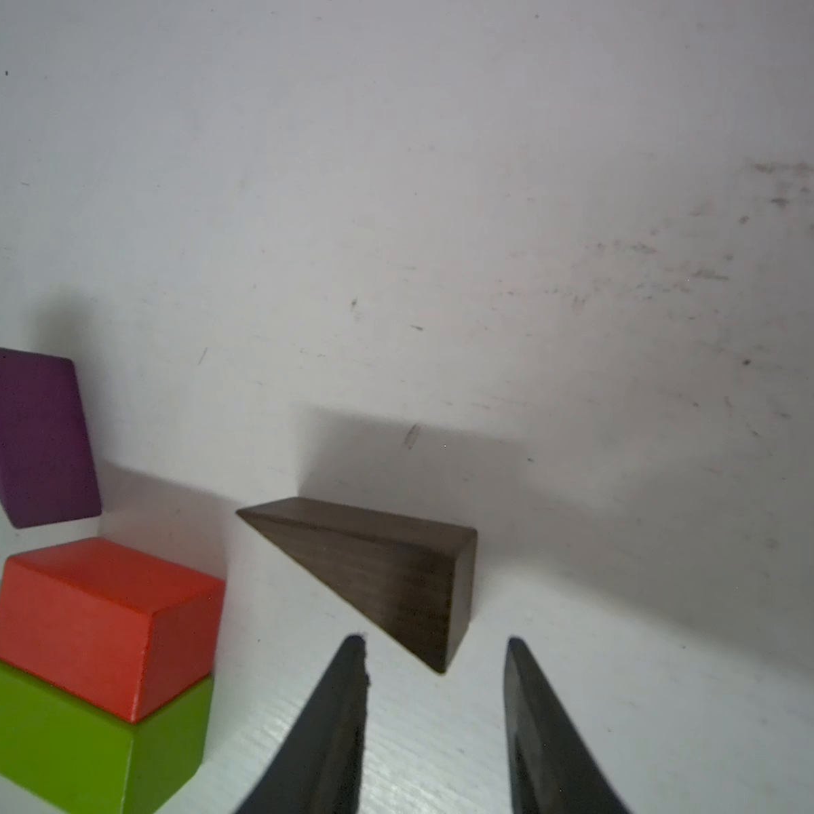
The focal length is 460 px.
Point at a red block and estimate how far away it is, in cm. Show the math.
Pixel: (108, 617)
Edge pixels: (1, 591), (212, 663)
Apparent size = sqrt((212 - 1)**2 + (663 - 591)**2) = 223 px
True size ~ 6.6 cm
Depth = focal length * true size / apparent size = 460 * 6.6 / 223 = 13.6 cm
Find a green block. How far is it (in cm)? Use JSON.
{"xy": [99, 764], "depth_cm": 12.6}
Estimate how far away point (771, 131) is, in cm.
11.6
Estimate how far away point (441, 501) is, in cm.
13.3
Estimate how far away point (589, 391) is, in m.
0.124
